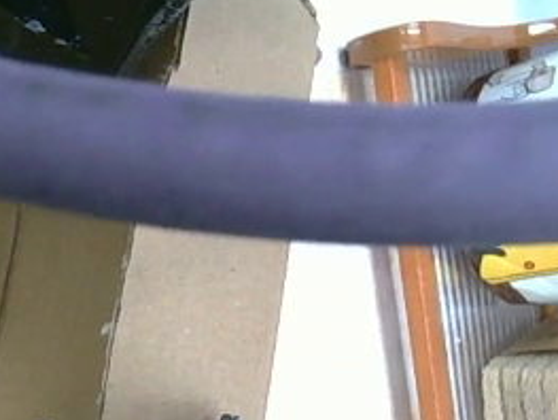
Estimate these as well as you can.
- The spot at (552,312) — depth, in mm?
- I'd say 501mm.
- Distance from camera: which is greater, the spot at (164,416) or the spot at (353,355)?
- I think the spot at (353,355).
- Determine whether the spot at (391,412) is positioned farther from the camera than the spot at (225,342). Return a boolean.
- True
